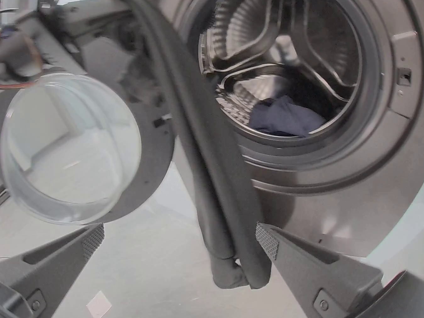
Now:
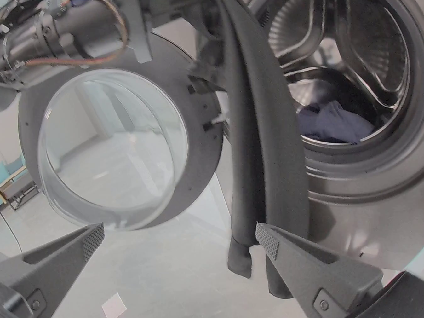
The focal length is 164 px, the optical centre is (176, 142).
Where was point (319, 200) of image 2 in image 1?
[273, 190]
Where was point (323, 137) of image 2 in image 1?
[272, 131]
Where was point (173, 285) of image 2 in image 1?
[143, 275]
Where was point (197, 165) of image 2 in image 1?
[150, 160]
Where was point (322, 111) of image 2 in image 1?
[273, 106]
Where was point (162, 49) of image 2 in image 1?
[108, 54]
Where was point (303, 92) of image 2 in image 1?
[262, 86]
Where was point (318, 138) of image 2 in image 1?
[267, 131]
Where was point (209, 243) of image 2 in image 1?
[175, 233]
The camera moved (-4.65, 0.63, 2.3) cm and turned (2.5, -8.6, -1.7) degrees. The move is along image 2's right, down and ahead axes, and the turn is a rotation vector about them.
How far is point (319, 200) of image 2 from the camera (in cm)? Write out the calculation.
Same point in image 1: (273, 190)
Lens distortion: too large to triangulate
Depth by eye ≈ 25.3 cm
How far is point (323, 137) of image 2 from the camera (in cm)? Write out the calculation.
Same point in image 1: (272, 131)
Lens distortion: too large to triangulate
Depth by eye ≈ 26.4 cm
